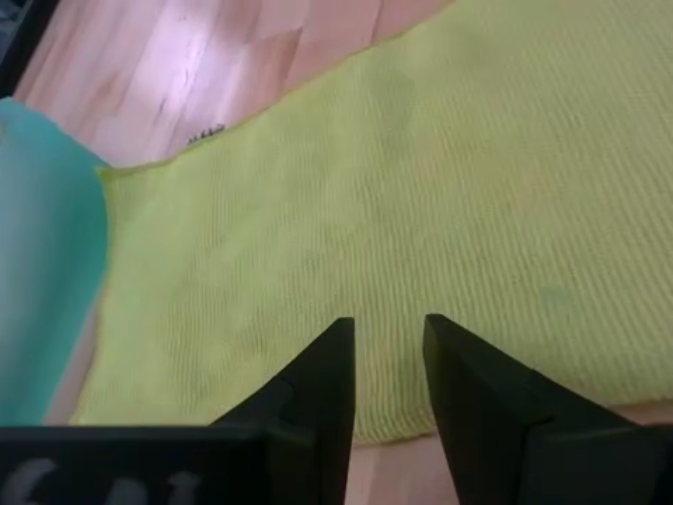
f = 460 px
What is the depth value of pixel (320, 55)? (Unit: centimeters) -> 20.7
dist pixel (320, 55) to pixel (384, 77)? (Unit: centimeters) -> 4.6
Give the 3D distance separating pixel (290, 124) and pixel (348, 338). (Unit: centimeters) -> 13.0
